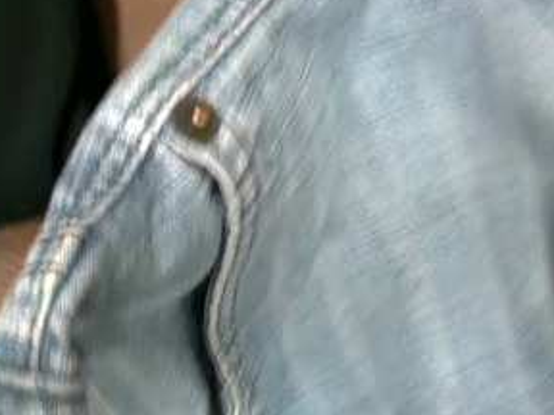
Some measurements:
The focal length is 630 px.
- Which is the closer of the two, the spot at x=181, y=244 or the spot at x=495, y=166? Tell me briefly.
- The spot at x=181, y=244, I think.
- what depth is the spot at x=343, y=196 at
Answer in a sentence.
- I'd say 0.192 m.
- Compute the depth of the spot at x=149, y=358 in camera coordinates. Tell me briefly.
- Roughly 0.163 m from the viewpoint.
